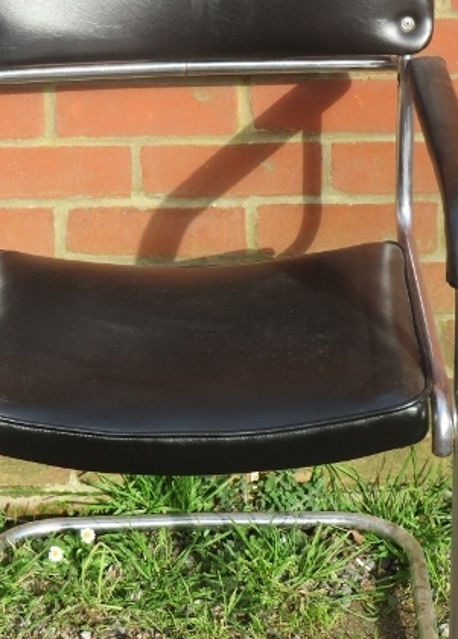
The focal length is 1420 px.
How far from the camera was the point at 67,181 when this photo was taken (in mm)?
2315

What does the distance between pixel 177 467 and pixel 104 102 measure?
0.83 metres

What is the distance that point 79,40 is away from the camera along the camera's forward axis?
206cm

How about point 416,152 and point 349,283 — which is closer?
point 349,283

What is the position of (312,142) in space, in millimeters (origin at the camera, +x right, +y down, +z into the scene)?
(135, -286, 2296)

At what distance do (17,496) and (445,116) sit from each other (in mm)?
1135

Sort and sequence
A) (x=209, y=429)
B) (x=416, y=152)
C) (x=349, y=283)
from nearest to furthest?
(x=209, y=429) → (x=349, y=283) → (x=416, y=152)

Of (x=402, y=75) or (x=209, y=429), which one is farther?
(x=402, y=75)

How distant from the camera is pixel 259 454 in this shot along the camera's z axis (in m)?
1.62

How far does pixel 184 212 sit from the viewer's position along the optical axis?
7.66 feet

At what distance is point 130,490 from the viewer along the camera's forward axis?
245cm

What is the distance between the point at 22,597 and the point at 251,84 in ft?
2.93

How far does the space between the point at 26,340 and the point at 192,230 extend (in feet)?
1.94

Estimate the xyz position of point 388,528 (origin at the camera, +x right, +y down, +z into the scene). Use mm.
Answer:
(257, 337, 2288)

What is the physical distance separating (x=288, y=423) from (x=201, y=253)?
785 millimetres

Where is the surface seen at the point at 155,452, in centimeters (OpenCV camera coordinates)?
(-8, 15, 162)

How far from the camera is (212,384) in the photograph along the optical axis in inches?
67.4

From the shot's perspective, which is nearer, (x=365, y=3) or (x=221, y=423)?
(x=221, y=423)

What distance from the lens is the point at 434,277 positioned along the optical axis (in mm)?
2385

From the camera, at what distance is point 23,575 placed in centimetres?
227

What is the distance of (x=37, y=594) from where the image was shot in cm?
227

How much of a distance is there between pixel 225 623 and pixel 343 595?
20 centimetres

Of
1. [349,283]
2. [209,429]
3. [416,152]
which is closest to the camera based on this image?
[209,429]
